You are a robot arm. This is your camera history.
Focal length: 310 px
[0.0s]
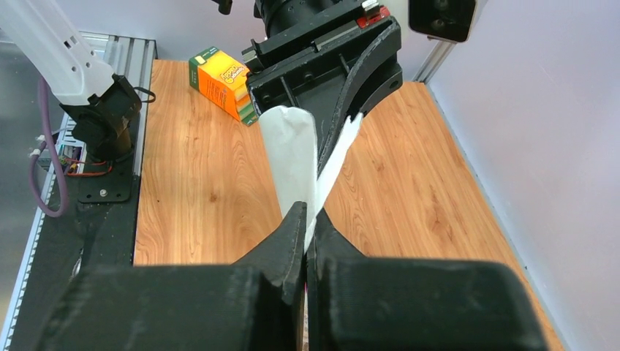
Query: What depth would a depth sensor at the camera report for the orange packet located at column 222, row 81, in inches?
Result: It's 23.5 inches away.
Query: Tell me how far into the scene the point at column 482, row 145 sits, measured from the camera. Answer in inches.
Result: About 29.3 inches from the camera.
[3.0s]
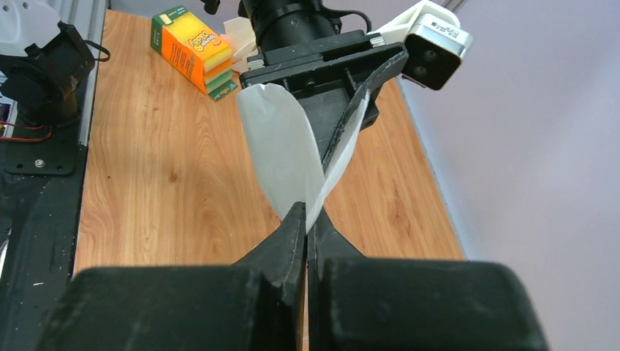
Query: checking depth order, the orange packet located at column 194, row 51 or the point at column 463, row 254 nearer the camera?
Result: The orange packet located at column 194, row 51, I think.
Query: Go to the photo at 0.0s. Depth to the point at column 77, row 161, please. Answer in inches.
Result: I'd say 19.7 inches.
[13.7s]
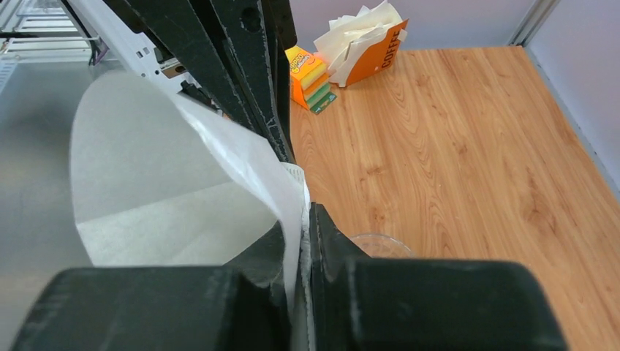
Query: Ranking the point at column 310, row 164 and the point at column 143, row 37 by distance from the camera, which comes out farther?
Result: The point at column 310, row 164.
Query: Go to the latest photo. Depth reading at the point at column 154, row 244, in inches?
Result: Around 5.2 inches.
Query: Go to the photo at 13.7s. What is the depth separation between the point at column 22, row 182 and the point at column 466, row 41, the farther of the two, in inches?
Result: 9.3 inches behind.
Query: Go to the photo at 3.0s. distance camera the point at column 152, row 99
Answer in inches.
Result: Depth: 20.9 inches.
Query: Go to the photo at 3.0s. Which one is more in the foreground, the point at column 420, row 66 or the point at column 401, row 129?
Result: The point at column 420, row 66, by the look of it.
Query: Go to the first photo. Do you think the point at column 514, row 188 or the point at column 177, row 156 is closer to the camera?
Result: The point at column 177, row 156 is closest.
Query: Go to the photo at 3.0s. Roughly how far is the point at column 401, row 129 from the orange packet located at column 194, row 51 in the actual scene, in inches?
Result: I get 20.5 inches.
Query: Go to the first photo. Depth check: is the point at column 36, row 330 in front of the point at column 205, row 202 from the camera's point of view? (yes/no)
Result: yes
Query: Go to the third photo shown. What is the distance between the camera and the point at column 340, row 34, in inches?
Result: Depth: 23.2 inches.
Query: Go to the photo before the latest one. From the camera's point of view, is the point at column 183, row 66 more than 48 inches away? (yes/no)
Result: no
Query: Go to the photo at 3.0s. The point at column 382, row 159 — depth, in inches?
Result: It's roughly 28.3 inches from the lens.
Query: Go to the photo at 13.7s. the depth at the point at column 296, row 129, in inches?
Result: I'd estimate 24.4 inches.
